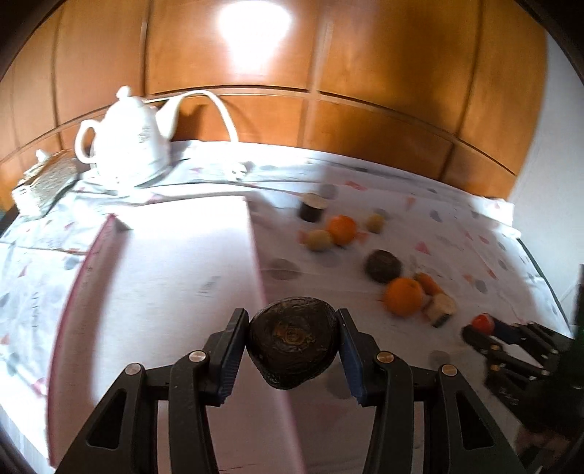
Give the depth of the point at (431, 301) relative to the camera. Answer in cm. 20.5
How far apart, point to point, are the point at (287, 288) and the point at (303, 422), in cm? 12.1
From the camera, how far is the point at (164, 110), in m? 0.292
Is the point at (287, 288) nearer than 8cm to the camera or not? No.
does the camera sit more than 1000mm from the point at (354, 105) No.
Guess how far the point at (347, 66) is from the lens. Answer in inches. 12.7
